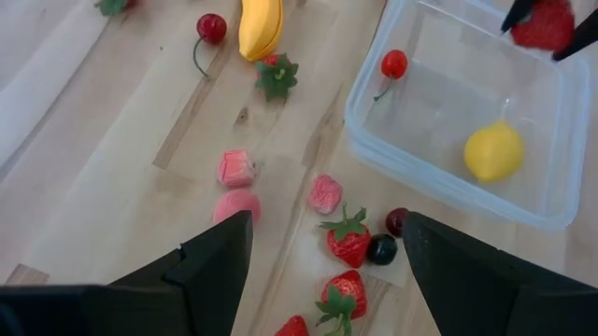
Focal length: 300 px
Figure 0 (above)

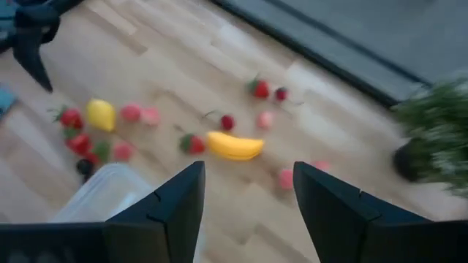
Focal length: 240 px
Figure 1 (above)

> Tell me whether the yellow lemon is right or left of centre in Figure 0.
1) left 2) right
2
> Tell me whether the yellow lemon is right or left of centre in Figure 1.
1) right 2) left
2
